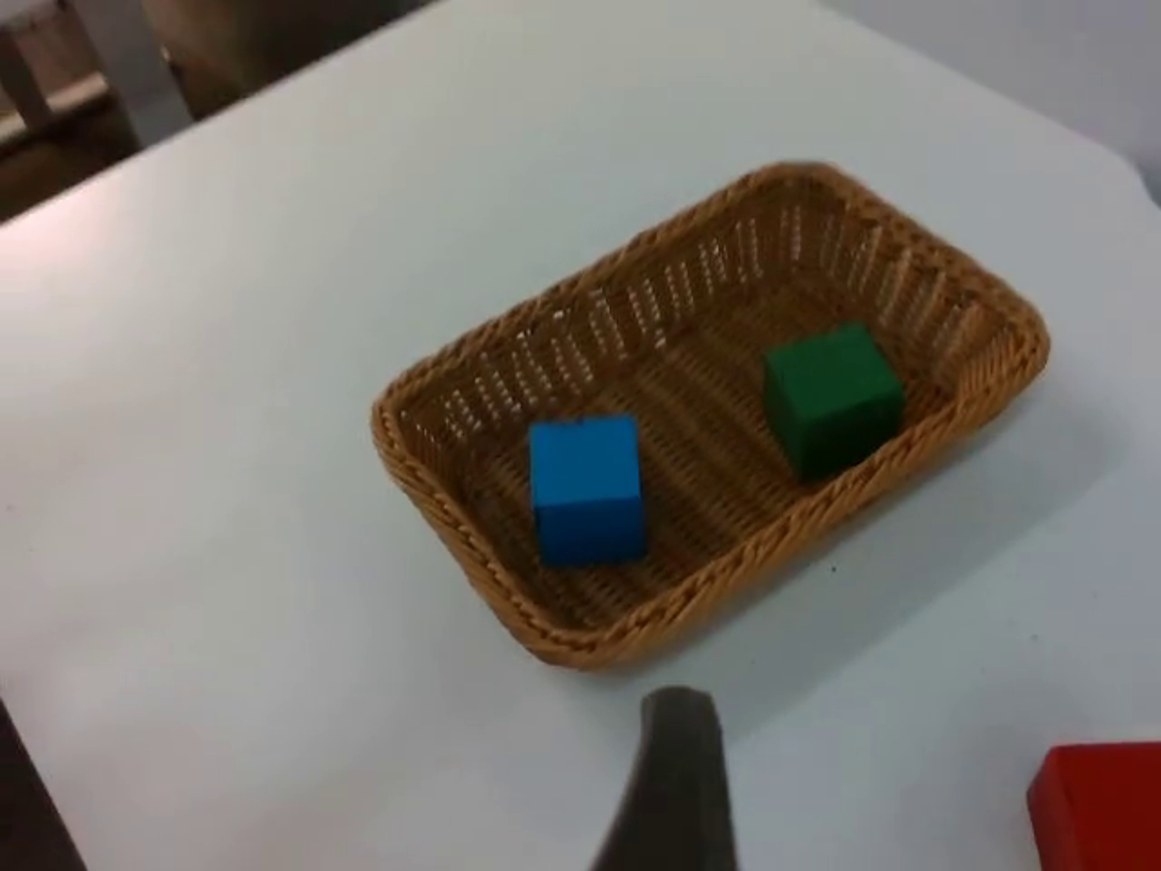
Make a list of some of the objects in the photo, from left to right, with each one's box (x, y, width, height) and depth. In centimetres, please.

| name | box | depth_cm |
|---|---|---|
| brown wicker basket | [372, 163, 677, 507] | 61.5 |
| blue cube | [530, 416, 116, 150] | 49.8 |
| green cube | [764, 323, 139, 158] | 51.8 |
| red cube | [1029, 742, 132, 129] | 40.4 |

